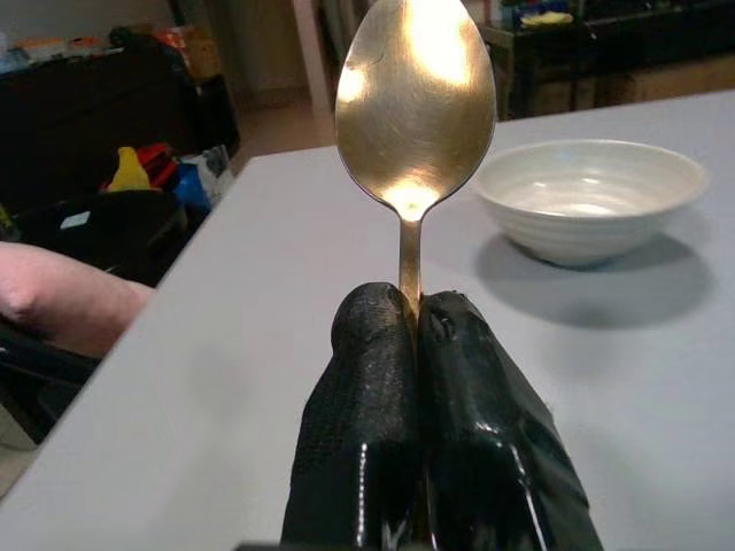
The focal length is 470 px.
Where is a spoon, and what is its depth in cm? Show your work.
Position in the image: (415, 109)
Edge pixels: (343, 163), (478, 163)
Size in pixels = 478 - 343 = 135 px
Actual size ≈ 3.3 cm
Distance = focal length · actual size / size in pixels = 470 · 3.3 / 135 = 11.5 cm
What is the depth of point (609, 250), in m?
0.299
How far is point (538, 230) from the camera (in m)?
0.296
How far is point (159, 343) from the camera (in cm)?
34.6
